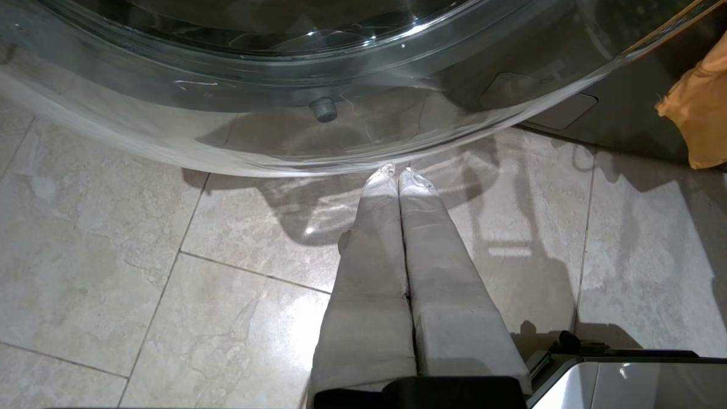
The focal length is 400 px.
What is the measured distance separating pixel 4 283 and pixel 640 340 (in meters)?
1.061

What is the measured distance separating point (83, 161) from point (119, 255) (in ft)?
0.620

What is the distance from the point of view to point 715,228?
715mm

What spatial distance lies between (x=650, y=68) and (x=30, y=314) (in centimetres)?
99.2

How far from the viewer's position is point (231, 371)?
619 mm

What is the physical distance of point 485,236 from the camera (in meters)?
0.695

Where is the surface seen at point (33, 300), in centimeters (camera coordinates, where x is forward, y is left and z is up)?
(62.5, 53.8, -15.7)

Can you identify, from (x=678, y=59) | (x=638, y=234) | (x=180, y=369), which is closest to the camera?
(x=678, y=59)

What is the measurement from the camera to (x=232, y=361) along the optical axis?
0.623 m

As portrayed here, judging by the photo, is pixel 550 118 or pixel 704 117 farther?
pixel 550 118

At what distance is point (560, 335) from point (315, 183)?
0.481 meters

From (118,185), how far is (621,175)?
92.2 centimetres

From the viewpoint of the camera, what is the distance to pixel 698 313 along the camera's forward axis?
0.671m

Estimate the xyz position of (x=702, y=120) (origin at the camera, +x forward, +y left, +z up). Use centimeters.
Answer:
(49.7, -43.3, 10.7)

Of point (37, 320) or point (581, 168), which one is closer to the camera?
point (37, 320)

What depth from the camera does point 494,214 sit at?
706 millimetres

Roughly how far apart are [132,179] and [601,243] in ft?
2.770

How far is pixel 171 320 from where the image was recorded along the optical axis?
24.97 inches

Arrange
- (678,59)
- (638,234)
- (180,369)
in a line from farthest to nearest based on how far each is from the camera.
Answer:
(638,234)
(180,369)
(678,59)

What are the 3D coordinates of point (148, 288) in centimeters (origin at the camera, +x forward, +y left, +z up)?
(64.4, 35.7, -13.9)

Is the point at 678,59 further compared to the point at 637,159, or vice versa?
the point at 637,159

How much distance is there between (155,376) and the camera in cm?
61.0

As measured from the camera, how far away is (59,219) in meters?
0.661
